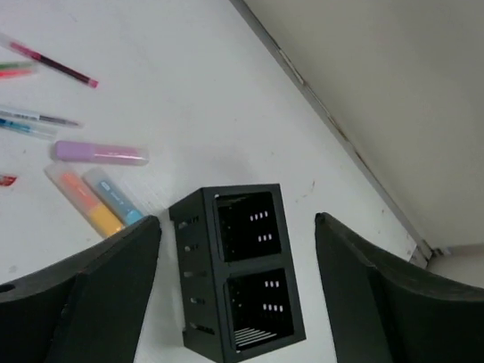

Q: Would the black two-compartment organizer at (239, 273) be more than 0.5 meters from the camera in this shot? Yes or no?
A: no
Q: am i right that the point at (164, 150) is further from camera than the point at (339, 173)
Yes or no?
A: no
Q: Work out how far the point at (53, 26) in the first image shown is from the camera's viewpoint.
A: The z-distance from the camera to the point at (53, 26) in the first image shown is 0.487 meters.
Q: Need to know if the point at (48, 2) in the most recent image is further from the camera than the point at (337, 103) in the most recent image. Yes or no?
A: no
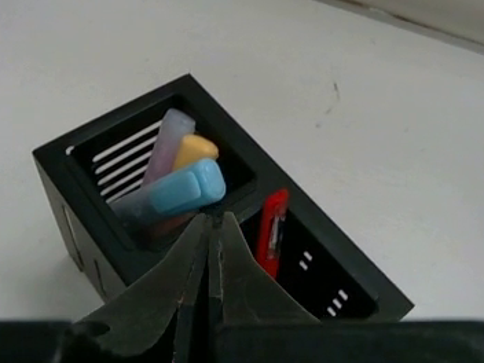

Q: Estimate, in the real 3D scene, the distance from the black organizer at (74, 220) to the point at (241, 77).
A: The distance of the black organizer at (74, 220) from the point at (241, 77) is about 0.269 meters.
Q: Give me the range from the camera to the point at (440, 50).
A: The distance from the camera to the point at (440, 50) is 0.563 meters.
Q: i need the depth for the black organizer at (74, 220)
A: In this image, the depth of the black organizer at (74, 220) is roughly 0.290 meters.
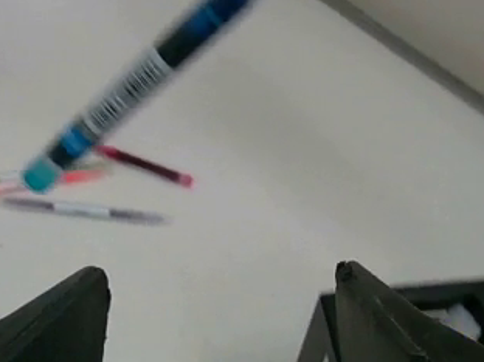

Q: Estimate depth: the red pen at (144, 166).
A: From the viewpoint of this photo, the red pen at (144, 166) is 0.564 meters away.
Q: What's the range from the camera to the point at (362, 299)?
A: The camera is separated from the point at (362, 299) by 0.119 meters.
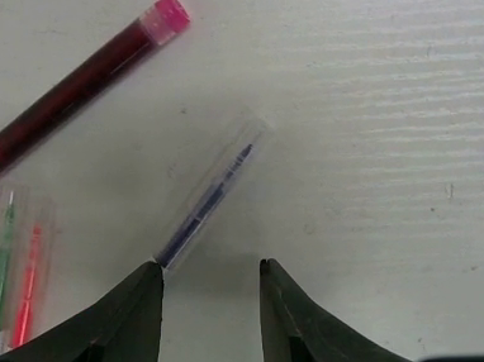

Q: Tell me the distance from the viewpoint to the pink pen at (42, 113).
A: The distance from the camera to the pink pen at (42, 113) is 0.142 meters.
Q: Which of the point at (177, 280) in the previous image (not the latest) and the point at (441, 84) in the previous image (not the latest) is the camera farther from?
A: Comparing how far the point at (177, 280) in the previous image (not the latest) and the point at (441, 84) in the previous image (not the latest) are from the camera, the farther is the point at (441, 84) in the previous image (not the latest).
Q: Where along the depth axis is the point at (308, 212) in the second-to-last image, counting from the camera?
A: Along the camera's viewing axis, the point at (308, 212) in the second-to-last image is 0.547 meters out.
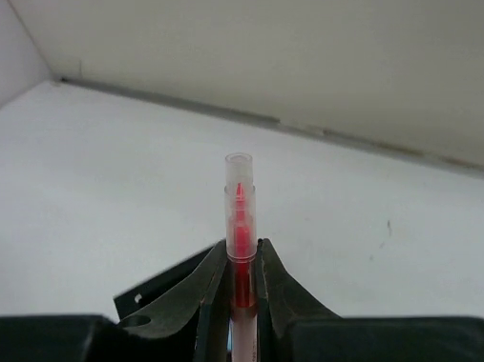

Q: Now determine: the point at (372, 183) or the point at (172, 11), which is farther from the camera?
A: Between the point at (372, 183) and the point at (172, 11), the object deeper in the scene is the point at (172, 11).
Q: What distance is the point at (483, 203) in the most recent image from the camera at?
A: The point at (483, 203) in the most recent image appears at a camera distance of 0.432 meters.
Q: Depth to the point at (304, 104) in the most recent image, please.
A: Measured from the camera, the point at (304, 104) in the most recent image is 0.590 meters away.
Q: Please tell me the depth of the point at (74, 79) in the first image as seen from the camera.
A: The camera is separated from the point at (74, 79) in the first image by 0.484 meters.
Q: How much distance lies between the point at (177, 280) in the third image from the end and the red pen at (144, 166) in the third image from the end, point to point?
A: The distance of the point at (177, 280) in the third image from the end from the red pen at (144, 166) in the third image from the end is about 0.125 meters.
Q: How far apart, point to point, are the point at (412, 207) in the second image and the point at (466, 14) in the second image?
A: A straight line from the point at (412, 207) in the second image to the point at (466, 14) in the second image would be 0.262 meters long.
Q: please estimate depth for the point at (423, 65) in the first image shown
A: The point at (423, 65) in the first image shown appears at a camera distance of 0.544 meters.
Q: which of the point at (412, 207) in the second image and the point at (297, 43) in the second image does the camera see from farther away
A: Between the point at (412, 207) in the second image and the point at (297, 43) in the second image, the one lying at greater depth is the point at (297, 43) in the second image.
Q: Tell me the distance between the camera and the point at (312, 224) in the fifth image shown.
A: The point at (312, 224) in the fifth image shown is at a depth of 0.457 meters.
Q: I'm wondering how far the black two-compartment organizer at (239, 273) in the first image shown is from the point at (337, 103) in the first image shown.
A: The straight-line distance between the point at (337, 103) in the first image shown and the black two-compartment organizer at (239, 273) in the first image shown is 0.439 meters.
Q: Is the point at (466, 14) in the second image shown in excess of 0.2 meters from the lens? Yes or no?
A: yes
